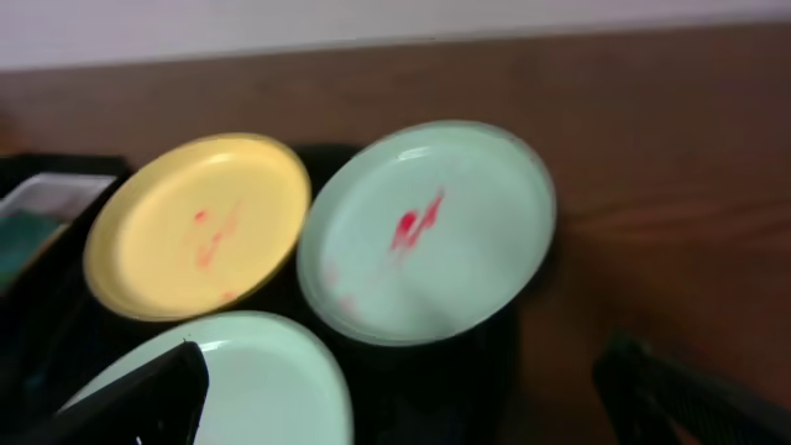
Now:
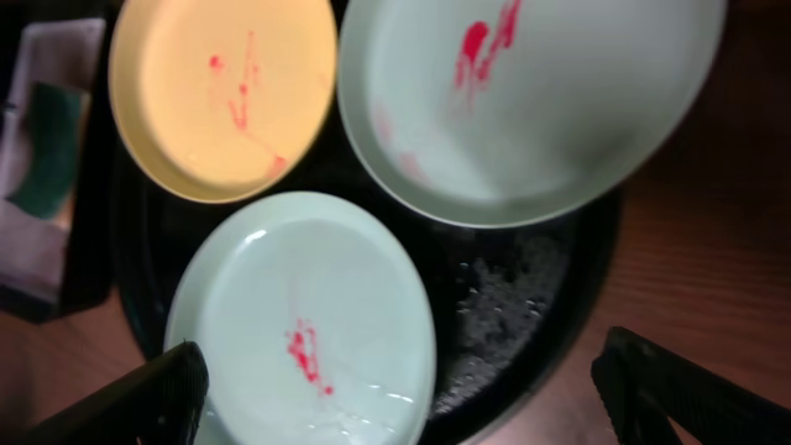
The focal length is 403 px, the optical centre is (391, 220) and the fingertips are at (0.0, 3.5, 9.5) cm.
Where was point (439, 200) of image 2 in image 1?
[367, 331]
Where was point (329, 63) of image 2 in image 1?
[296, 227]
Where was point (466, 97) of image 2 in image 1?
[397, 257]
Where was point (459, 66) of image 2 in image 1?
[394, 238]
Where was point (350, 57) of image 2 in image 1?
[315, 223]
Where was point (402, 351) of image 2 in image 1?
out of view
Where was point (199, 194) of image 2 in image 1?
[140, 311]
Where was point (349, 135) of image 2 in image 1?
[299, 276]
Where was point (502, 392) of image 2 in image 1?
out of view
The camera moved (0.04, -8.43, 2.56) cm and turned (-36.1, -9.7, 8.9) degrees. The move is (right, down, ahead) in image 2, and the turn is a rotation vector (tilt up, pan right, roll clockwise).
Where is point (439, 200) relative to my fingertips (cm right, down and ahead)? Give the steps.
In image 1: (367, 331)
Lens distortion: small
With the camera's turn undone = (367, 331) rotated by (36.1, 9.7, -8.9) degrees = (435, 65)
Disparity in y = 65 − 200 = -135 px
Pixels from centre = 65 − 220 = -155 px
Depth = (focal length × move down − pixels from centre × move ahead) / disparity = (403 × (-8.43) − (-155) × 2.56) / (-135) = (-3397.29 − (-396.8)) / (-135) = -3000.49 / (-135) = 22.2 cm
Right of the camera = (x − centre x) × depth / focal length = (439 − 391) × 22.2 / 403 = 2.6 cm
Down from the camera = (y − centre y) × depth / focal length = (200 − 220) × 22.2 / 403 = -1.1 cm
From the fingertips = (right, down, depth) − fingertips = (2.6, -1.1, 22.2) − (0.0, 3.5, 9.5) = (2.6, -4.6, 12.7) cm
Would closing now pinch that exact spot? no
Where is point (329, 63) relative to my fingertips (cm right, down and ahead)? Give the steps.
In image 1: (296, 227)
Lens distortion: small
With the camera's turn undone = (296, 227) rotated by (36.1, 9.7, -8.9) degrees = (336, -45)
Disparity in y = -45 − 63 = -108 px
Pixels from centre = -45 − 220 = -265 px
Depth = (focal length × move down − pixels from centre × move ahead) / disparity = (403 × (-8.43) − (-265) × 2.56) / (-108) = (-3397.29 − (-678.4)) / (-108) = -2718.89 / (-108) = 25.2 cm
Right of the camera = (x − centre x) × depth / focal length = (329 − 391) × 25.2 / 403 = -3.9 cm
Down from the camera = (y − centre y) × depth / focal length = (63 − 220) × 25.2 / 403 = -9.8 cm
From the fingertips = (right, down, depth) − fingertips = (-3.9, -9.8, 25.2) − (0.0, 3.5, 9.5) = (-3.9, -13.3, 15.7) cm
Would closing now pinch that exact spot? no
